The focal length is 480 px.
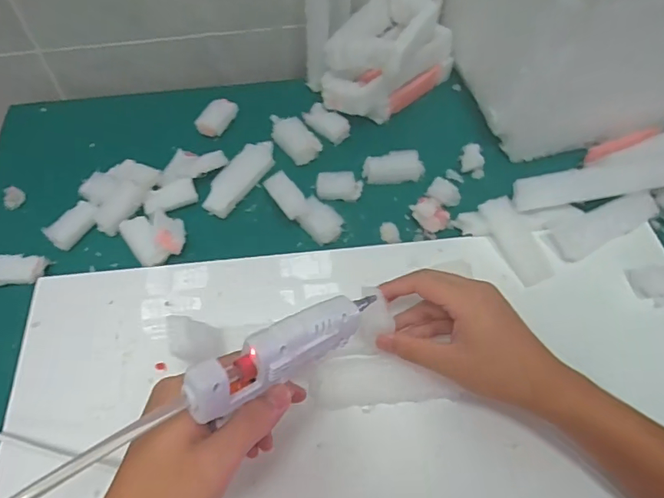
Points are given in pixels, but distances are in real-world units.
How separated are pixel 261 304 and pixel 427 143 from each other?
0.271 metres

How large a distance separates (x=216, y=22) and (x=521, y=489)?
0.595 metres

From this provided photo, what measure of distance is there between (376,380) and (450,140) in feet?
0.977

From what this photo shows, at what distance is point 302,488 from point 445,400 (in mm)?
130

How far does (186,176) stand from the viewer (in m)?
0.509

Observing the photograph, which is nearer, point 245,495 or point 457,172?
point 245,495

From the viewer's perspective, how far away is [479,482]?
1.231 ft

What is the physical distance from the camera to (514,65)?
0.484m

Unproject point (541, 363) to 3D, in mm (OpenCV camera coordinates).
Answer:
(140, 77, 332)

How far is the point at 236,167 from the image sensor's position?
51.9 centimetres

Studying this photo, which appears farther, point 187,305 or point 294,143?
point 294,143

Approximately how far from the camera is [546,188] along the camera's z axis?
1.582 feet

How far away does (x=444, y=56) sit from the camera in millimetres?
594

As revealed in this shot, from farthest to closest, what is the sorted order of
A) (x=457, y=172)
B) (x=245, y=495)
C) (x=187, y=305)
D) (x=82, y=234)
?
(x=457, y=172) → (x=82, y=234) → (x=187, y=305) → (x=245, y=495)

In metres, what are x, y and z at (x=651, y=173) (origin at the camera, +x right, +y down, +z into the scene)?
(0.317, -0.075, 0.501)

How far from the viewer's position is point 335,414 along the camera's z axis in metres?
0.383

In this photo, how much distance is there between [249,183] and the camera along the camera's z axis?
1.690 ft

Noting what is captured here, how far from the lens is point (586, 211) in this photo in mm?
486

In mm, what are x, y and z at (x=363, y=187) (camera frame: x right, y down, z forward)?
(33, -67, 527)

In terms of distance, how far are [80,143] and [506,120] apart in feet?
1.573

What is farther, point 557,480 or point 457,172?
point 457,172

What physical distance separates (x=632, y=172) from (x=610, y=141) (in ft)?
0.193

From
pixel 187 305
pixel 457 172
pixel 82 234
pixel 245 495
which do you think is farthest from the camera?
pixel 457 172
